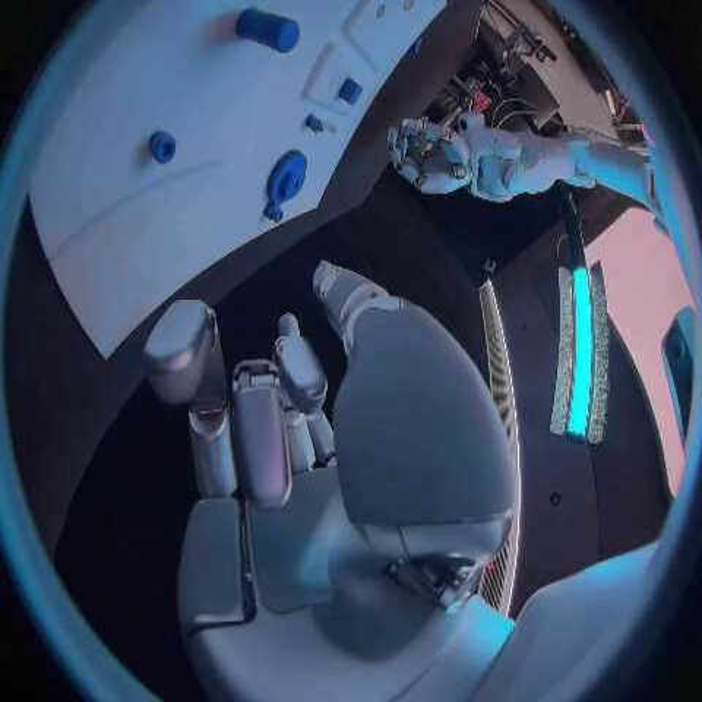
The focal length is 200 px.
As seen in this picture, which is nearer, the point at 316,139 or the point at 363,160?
the point at 316,139

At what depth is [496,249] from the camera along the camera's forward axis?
207.1 cm

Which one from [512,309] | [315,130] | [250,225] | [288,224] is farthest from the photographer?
[512,309]

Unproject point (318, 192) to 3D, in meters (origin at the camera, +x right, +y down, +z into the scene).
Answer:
(-0.054, -0.242, 0.327)

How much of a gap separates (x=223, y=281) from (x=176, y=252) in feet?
0.41

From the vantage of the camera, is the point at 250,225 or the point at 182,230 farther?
the point at 250,225

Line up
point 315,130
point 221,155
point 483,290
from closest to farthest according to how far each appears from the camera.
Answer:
1. point 221,155
2. point 315,130
3. point 483,290

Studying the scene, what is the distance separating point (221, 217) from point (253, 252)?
126 mm

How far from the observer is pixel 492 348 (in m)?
1.76

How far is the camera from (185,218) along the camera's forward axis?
11.7 centimetres

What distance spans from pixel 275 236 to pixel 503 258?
9.899ft

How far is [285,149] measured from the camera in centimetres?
17.1

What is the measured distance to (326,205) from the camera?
1.373 feet

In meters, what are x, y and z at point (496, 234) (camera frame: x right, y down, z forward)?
(2.004, -1.244, 2.004)

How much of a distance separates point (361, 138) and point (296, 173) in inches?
7.85

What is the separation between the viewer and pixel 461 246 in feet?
7.10

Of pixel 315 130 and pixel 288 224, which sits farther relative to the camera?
pixel 288 224

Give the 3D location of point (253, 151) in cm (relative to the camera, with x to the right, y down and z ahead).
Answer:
(-8.6, -14.9, 13.5)

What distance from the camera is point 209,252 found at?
17.8cm

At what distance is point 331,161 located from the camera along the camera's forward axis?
27.7 centimetres

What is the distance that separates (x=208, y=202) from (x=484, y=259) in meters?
2.96

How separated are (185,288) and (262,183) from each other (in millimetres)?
131

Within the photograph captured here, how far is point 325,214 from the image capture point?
0.46 metres
